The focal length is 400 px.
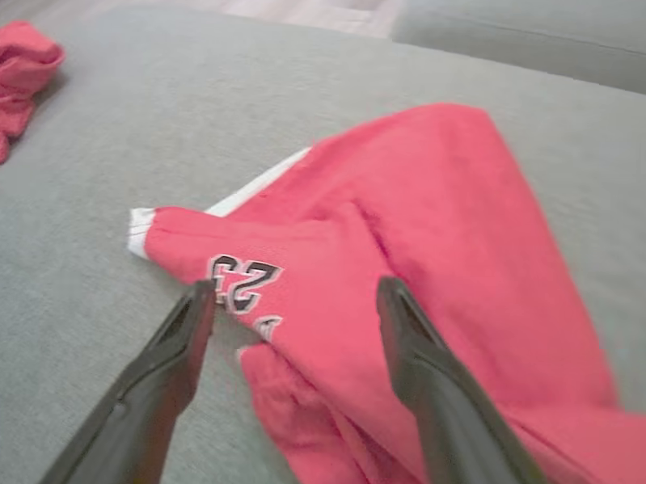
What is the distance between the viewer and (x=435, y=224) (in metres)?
0.178

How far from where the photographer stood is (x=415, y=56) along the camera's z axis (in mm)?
353

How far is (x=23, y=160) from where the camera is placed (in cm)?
30.4

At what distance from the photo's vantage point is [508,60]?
0.456 metres

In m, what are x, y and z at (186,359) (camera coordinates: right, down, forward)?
(-0.029, 0.025, 0.082)

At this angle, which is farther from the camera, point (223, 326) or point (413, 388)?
point (223, 326)

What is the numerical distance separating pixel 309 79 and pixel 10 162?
0.834 feet

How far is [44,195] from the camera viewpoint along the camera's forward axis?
0.907 ft

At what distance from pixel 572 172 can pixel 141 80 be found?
1.144 feet

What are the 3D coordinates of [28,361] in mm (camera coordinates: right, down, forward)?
(-167, 68, 209)

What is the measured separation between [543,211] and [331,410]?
0.550 ft

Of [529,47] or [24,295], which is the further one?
[529,47]

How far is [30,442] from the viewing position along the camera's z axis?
0.187 meters

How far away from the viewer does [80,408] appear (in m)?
0.192

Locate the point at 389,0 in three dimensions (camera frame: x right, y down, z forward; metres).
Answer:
(0.188, -0.696, 1.190)

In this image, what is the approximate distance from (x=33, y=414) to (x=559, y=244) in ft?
0.959

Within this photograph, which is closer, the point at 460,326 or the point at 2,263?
the point at 460,326

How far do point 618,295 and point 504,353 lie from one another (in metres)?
0.090

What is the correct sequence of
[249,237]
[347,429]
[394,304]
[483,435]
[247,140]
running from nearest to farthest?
[483,435]
[394,304]
[347,429]
[249,237]
[247,140]

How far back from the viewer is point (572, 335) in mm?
158

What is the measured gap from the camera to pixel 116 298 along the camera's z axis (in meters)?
0.222

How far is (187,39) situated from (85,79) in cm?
10.8

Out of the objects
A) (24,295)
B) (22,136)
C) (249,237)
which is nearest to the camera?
(249,237)
